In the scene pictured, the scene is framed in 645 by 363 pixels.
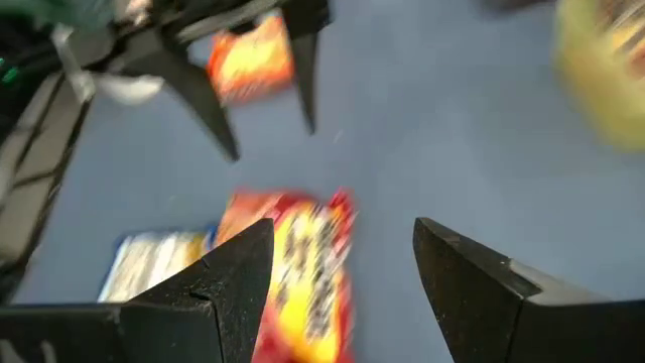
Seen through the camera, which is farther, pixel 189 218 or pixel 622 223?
pixel 189 218

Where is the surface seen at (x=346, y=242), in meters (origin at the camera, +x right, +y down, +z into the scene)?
(0.017, 0.043, 0.227)

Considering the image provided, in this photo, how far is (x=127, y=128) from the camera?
0.418m

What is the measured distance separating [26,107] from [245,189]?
0.473 meters

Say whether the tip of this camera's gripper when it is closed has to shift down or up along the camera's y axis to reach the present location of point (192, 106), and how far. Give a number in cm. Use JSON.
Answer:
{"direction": "up", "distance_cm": 6.2}

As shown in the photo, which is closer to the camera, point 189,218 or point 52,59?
point 189,218

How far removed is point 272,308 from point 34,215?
0.357m

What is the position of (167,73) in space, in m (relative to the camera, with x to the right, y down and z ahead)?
(-0.087, -0.060, 0.183)

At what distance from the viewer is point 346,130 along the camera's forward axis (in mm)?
313

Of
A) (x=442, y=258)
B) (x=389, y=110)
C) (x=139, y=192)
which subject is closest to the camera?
(x=442, y=258)

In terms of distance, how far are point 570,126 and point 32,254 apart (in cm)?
52.8

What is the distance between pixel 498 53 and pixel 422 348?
0.267 metres

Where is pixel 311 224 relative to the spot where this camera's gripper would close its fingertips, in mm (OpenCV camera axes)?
(-17, 12, 117)

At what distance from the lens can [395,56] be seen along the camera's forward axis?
345 mm

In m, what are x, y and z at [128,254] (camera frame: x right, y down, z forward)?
(-0.161, 0.062, 0.271)

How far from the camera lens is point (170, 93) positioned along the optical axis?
43.0 centimetres

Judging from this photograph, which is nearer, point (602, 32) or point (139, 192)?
point (602, 32)

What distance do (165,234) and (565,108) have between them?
1.117ft

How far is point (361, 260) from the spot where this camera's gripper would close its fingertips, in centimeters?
14.4

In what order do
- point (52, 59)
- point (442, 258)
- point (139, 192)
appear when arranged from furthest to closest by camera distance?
point (52, 59)
point (139, 192)
point (442, 258)

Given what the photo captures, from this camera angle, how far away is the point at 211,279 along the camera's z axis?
0.215 ft

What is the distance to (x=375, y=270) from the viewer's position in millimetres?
239

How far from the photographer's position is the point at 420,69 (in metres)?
0.325

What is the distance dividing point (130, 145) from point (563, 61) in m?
0.456

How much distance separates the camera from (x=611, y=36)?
204 millimetres

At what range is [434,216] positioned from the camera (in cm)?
24.7

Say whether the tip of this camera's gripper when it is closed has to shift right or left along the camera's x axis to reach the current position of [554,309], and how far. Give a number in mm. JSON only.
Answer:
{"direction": "right", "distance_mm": 27}
